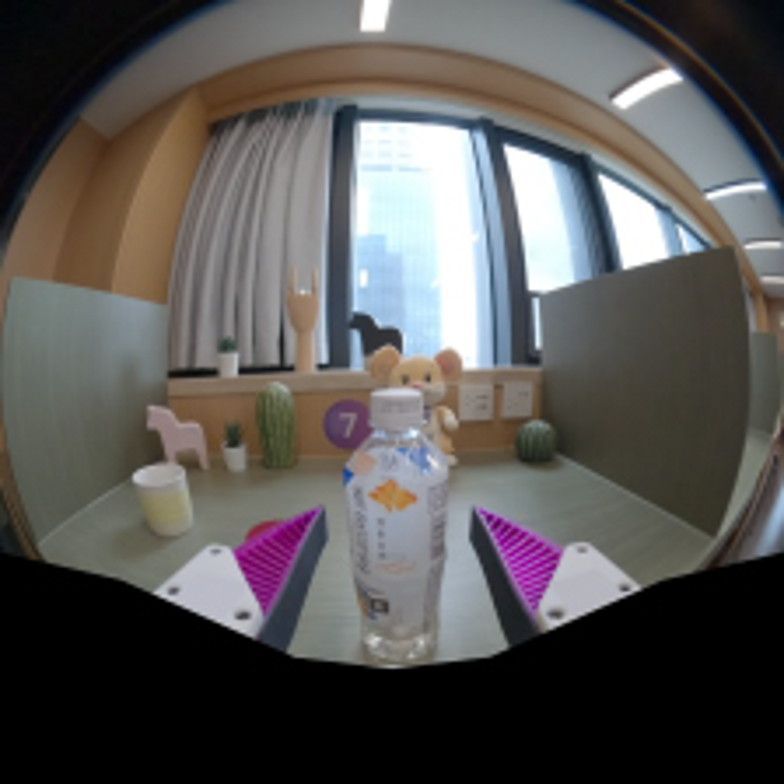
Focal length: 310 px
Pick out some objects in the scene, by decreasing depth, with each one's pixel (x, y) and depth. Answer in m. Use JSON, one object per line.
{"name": "gray curtain", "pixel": [257, 208], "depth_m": 0.884}
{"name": "black horse figurine", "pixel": [372, 334], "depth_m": 0.750}
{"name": "wooden hand model", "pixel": [302, 306], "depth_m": 0.747}
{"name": "purple number sign", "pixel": [348, 425], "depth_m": 0.706}
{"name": "small potted plant", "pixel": [225, 351], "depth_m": 0.664}
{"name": "mouse plush toy", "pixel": [432, 376], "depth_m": 0.625}
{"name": "round green cactus", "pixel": [533, 442], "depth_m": 0.611}
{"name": "tall green cactus", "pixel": [274, 411], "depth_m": 0.600}
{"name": "small potted plant", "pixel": [236, 456], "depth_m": 0.587}
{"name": "pink horse figurine", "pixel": [176, 435], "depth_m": 0.540}
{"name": "white yellow cup", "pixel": [162, 491], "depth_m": 0.297}
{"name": "clear plastic bottle", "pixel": [397, 481], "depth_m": 0.149}

